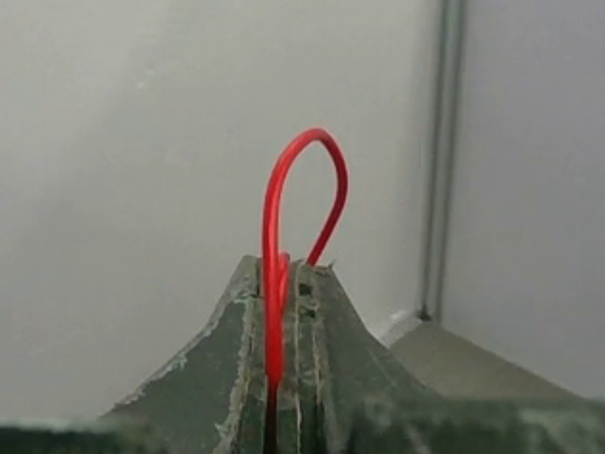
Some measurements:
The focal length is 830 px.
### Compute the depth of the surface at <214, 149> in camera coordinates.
840 mm or so.

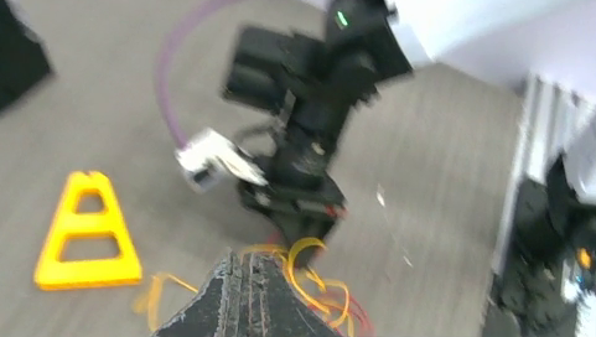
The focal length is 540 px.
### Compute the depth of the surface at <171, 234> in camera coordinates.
566 mm or so.

